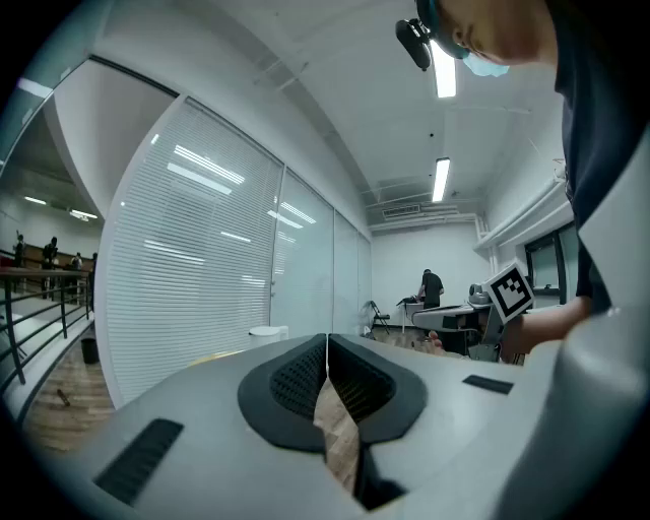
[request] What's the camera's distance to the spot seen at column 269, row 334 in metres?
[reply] 0.61
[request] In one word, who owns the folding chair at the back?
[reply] Unknown
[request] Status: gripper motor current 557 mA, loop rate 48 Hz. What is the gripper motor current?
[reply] 557 mA
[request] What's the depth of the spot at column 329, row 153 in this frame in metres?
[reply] 2.41
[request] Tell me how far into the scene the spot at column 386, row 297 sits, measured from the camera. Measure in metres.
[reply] 3.99
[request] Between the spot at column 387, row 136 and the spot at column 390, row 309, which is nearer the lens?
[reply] spot at column 387, row 136
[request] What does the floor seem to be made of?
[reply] Wood or wood-look planks
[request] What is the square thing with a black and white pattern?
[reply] It is a printed fiducial marker on a white square panel.
